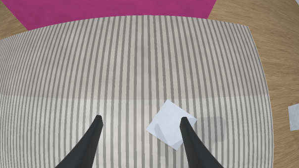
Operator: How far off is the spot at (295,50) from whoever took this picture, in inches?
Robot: 57 inches
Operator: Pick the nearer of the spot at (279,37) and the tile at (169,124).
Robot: the tile at (169,124)
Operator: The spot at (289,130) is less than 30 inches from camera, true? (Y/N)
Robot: N
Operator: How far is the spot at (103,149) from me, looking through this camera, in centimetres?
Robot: 23 centimetres
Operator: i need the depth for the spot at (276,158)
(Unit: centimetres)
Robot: 98 centimetres
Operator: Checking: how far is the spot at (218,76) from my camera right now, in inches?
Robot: 11 inches
